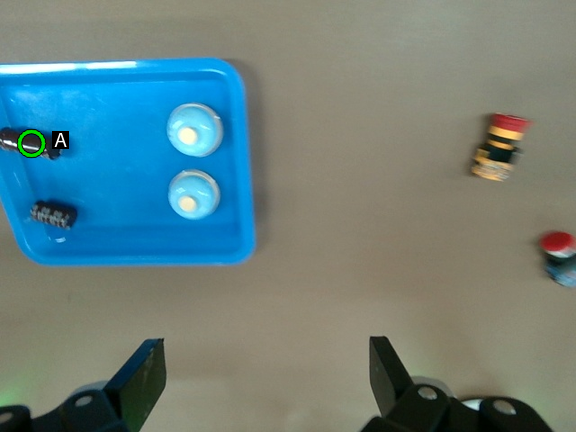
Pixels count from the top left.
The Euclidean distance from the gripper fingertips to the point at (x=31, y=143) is 17.1 inches.
